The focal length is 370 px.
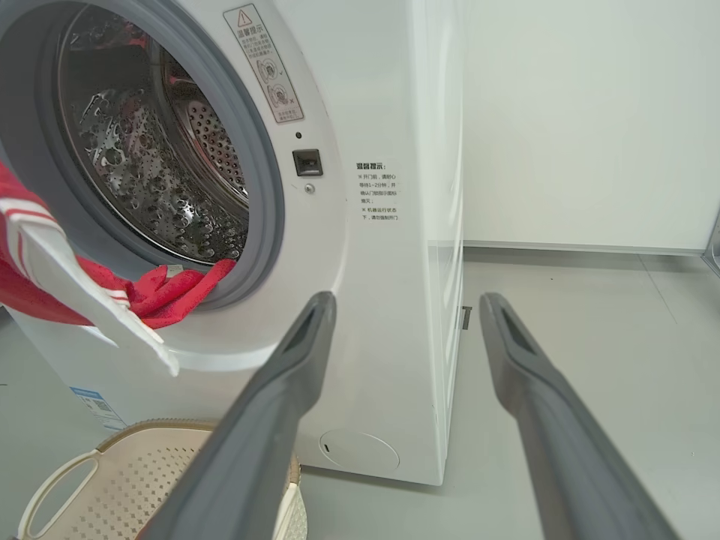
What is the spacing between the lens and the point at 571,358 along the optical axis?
696 mm

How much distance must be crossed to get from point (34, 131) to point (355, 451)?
53.4cm

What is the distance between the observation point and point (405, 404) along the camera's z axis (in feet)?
1.36

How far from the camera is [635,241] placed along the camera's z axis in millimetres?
840

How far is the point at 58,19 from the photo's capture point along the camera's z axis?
1.256 ft

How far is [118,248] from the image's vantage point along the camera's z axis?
19.00 inches

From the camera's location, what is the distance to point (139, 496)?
1.690 ft

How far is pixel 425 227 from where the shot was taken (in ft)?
0.98

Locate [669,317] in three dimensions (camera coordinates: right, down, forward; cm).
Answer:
(68.3, 10.3, 74.6)

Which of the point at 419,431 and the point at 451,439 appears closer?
the point at 419,431

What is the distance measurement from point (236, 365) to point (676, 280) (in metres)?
1.03

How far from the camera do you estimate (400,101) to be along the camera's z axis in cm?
25.2

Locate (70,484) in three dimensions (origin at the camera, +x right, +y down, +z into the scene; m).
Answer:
(-0.481, 0.357, 0.610)

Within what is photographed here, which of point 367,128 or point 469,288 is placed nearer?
point 367,128

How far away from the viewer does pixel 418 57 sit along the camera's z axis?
244 millimetres

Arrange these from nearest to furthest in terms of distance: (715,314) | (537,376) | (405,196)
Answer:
(537,376) → (405,196) → (715,314)

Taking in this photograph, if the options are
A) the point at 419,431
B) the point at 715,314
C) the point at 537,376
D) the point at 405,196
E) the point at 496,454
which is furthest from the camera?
the point at 715,314

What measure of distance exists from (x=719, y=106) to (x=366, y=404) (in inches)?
34.09

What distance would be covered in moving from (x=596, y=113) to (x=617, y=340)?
1.544 feet

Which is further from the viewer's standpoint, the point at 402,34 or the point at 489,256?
the point at 489,256

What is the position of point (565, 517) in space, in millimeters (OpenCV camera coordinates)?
(33, 40, 54)

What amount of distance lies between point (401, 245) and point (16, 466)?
2.728 feet

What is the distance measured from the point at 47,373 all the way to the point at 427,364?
95.2 cm
